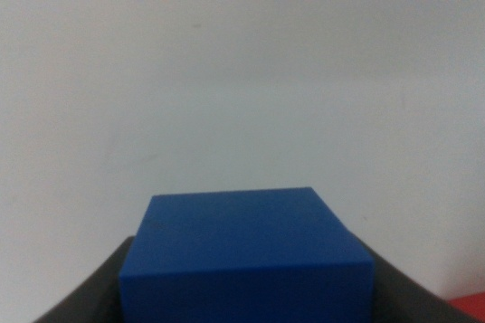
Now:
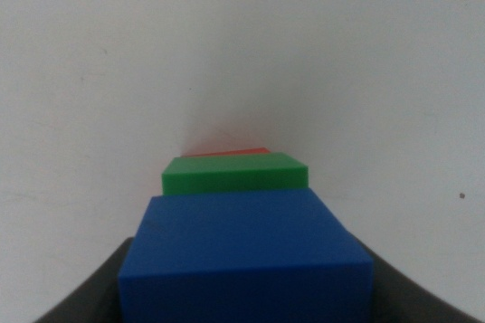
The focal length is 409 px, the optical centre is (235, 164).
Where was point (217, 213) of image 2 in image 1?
moved
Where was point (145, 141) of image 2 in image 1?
hidden
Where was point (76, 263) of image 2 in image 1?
out of view
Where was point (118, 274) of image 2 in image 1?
on the gripper
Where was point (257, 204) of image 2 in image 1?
moved
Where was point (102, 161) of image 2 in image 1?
hidden
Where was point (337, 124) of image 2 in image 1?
out of view
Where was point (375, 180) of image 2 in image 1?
out of view
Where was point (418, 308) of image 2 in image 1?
on the gripper
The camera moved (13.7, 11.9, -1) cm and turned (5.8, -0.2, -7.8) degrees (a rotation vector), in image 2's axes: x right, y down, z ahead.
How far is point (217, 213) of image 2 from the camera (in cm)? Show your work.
Same point in image 1: it moved, so can't triangulate
Estimated depth ≈ 13.1 cm
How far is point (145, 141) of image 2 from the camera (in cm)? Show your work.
Same point in image 1: hidden, so can't triangulate
Estimated depth ≈ 23.7 cm
